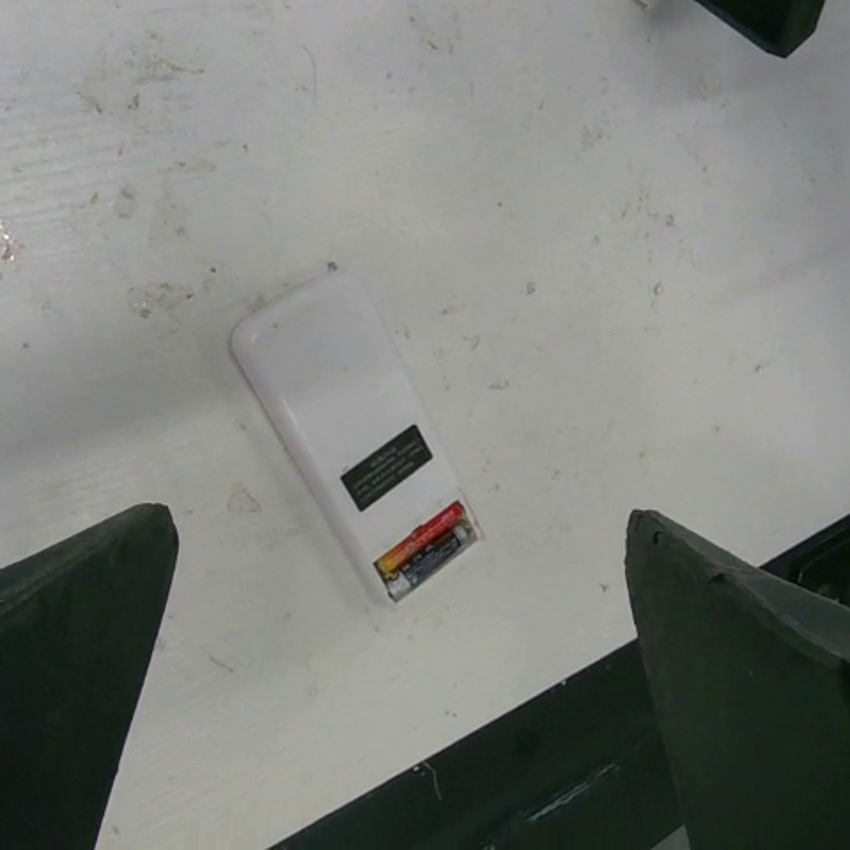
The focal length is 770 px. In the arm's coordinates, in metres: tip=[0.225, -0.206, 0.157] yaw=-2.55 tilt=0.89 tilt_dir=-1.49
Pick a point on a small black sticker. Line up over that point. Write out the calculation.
Small black sticker: pixel (399, 459)
Spot straight below the gripper: (201, 430)
Gap right in the image ≈ 0.070 m
Gap up in the image ≈ -0.014 m
Image right, in the arm's axes = (cos(yaw), sin(yaw)) = (cos(-2.55), sin(-2.55)) = (-0.830, -0.558)
Image up, in the arm's axes = (-sin(yaw), cos(yaw)) = (0.558, -0.830)
Move = gap right × image right + gap up × image up = 0.070 × (-0.830, -0.558) + (-0.014) × (0.558, -0.830) = (-0.066, -0.027) m
New position = tip + move = (0.225, -0.206) + (-0.066, -0.027) = (0.159, -0.233) m
Distance to move = √((-0.066)² + (-0.027)²) = 0.071 m
Already lined up (within 0.02 m)? 0.071 ≥ 0.02, so no
